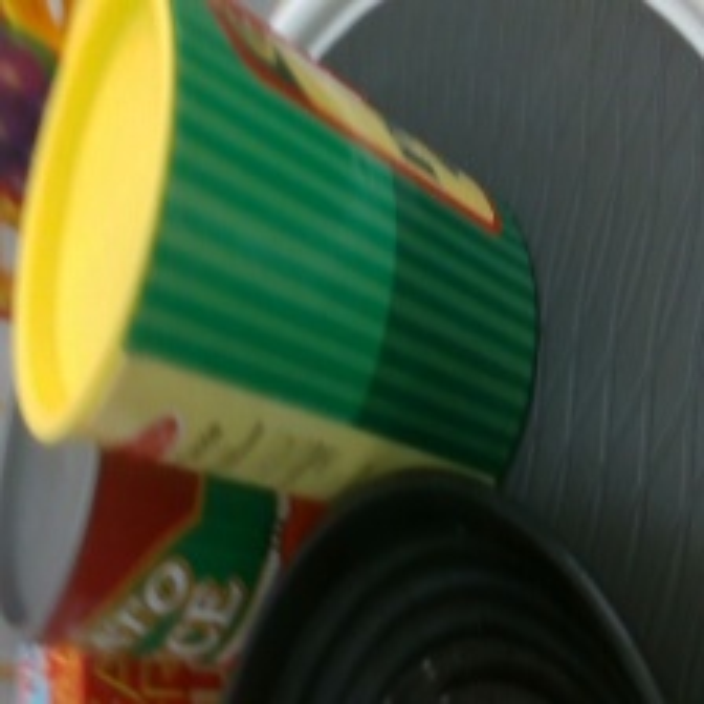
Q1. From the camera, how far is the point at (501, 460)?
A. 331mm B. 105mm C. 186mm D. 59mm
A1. C. 186mm

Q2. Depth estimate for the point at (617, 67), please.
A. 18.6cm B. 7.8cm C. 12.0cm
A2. A. 18.6cm

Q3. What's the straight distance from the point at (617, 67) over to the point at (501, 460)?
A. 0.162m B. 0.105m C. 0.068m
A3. C. 0.068m

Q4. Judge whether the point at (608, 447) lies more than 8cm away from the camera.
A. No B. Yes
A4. B. Yes

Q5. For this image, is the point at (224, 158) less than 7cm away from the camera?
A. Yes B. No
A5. B. No

